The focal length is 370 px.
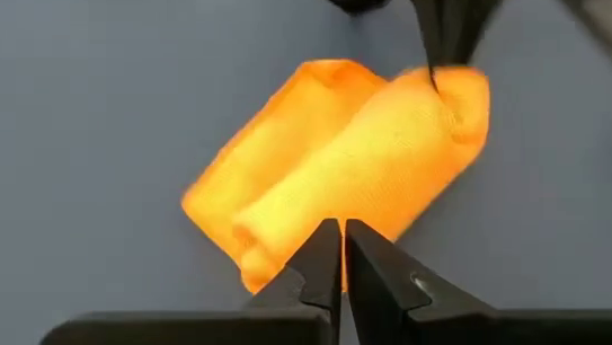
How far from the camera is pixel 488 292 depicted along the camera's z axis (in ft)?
0.575

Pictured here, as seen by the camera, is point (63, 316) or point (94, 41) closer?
point (63, 316)

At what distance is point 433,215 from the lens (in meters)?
0.196

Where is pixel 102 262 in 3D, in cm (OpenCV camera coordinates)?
(-11.3, 5.0, 20.1)

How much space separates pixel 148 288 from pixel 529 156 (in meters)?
0.224

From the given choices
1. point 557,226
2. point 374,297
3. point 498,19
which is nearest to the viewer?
point 374,297

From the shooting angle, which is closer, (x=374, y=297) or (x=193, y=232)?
(x=374, y=297)

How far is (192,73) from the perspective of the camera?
26.0 centimetres

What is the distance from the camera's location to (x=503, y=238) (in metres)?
0.187

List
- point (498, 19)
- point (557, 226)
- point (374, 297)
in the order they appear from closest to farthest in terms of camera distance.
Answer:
1. point (374, 297)
2. point (557, 226)
3. point (498, 19)

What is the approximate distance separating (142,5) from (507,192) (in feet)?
0.998

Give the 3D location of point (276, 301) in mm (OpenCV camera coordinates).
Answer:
(-5, 22, 61)

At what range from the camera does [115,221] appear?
8.37 inches

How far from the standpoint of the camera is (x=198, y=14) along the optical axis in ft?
0.946

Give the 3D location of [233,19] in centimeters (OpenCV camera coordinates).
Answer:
(-5.6, -11.8, 28.2)

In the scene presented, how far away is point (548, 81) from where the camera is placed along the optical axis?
22.9 cm

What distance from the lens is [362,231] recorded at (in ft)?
0.310

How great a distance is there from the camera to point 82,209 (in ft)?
0.716

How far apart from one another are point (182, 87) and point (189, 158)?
0.059m

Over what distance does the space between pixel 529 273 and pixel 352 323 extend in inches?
3.58

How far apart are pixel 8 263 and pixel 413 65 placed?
0.275m

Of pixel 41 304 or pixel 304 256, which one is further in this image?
pixel 41 304
